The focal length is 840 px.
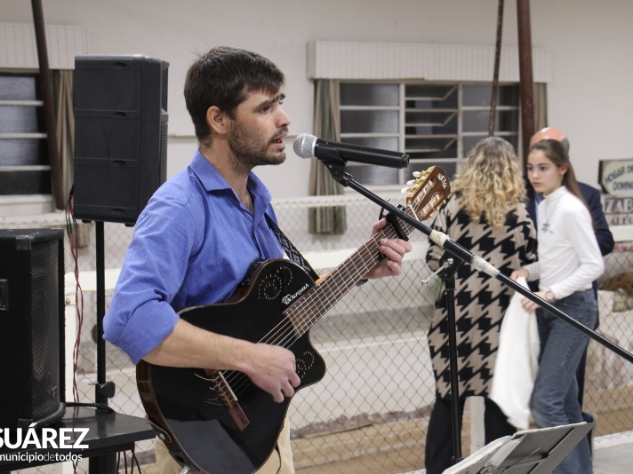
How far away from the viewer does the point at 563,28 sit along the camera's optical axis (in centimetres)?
954

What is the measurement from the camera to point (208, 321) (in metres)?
2.15

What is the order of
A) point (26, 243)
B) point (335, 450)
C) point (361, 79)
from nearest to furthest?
point (26, 243), point (335, 450), point (361, 79)

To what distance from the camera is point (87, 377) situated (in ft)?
19.8

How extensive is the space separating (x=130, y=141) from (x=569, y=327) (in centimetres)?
216

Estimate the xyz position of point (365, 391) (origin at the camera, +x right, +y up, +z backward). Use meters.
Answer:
(0.38, -1.20, -6.50)

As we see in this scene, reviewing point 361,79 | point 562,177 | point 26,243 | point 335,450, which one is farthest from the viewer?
point 361,79

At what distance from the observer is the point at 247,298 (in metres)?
2.22

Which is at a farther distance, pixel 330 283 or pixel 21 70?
pixel 21 70

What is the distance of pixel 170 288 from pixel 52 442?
49 cm

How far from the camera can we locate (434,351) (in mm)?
3897

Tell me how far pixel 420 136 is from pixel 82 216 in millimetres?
6387

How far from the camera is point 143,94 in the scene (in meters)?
2.81

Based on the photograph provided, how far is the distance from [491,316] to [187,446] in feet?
6.89

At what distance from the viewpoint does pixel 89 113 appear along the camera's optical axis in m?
2.86

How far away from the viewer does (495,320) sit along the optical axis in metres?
3.88

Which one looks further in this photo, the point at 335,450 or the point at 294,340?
the point at 335,450

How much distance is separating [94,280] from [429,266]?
60.2 inches

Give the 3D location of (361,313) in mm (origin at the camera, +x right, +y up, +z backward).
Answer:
(427, -731, -7966)

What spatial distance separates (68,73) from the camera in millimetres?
7027

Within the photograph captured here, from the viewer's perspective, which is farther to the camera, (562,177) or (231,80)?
(562,177)

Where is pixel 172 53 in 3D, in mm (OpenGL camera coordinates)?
(-1274, 1619, -7423)

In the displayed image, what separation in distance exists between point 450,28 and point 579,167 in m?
2.29
